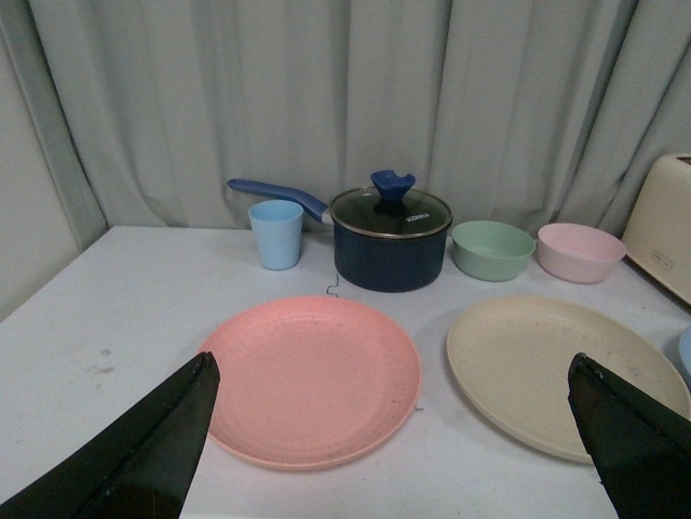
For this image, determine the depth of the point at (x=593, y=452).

0.091 metres

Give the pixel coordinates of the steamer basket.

steamer basket not found

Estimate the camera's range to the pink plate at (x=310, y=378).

0.443 metres

